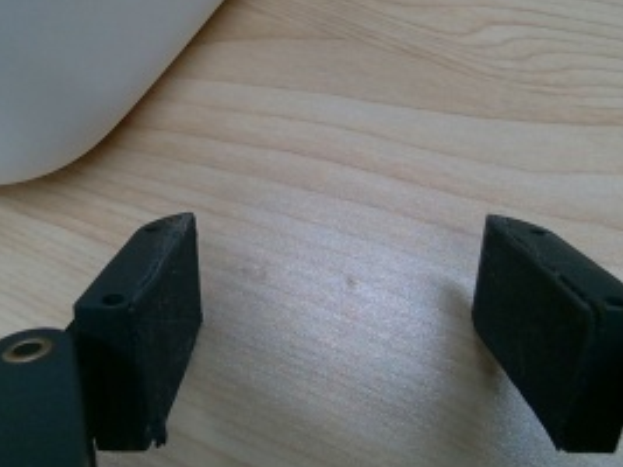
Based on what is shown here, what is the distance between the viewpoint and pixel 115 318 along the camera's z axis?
0.208 feet

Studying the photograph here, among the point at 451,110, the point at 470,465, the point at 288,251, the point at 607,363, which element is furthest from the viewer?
the point at 451,110

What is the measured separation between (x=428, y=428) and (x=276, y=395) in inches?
1.16

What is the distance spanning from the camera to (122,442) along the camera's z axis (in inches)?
2.69

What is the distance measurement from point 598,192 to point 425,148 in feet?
0.14

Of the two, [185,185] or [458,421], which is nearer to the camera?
[458,421]

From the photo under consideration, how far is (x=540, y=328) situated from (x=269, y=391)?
2.01 inches

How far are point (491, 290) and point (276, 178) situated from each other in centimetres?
5.8

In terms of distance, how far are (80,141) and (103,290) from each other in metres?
0.06

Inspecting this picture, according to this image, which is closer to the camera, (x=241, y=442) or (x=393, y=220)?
(x=241, y=442)

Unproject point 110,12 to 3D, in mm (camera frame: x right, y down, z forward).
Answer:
(-40, -44, 101)

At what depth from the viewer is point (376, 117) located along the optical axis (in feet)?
0.44

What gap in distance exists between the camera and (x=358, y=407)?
98mm

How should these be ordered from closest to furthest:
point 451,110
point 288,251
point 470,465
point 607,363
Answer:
point 607,363, point 470,465, point 288,251, point 451,110

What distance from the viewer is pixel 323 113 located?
5.30 inches

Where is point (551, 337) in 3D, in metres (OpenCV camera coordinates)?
(0.034, 0.015, 0.072)

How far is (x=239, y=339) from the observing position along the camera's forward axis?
0.341 ft

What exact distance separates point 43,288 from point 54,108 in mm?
38

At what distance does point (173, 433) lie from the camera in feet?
0.31

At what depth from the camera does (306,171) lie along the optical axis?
125 millimetres

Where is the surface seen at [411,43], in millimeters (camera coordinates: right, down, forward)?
(29, -56, 149)

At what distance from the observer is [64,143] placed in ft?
0.36
